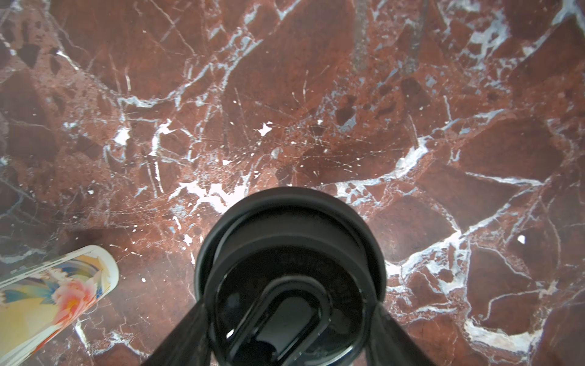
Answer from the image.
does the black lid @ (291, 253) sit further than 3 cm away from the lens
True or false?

true

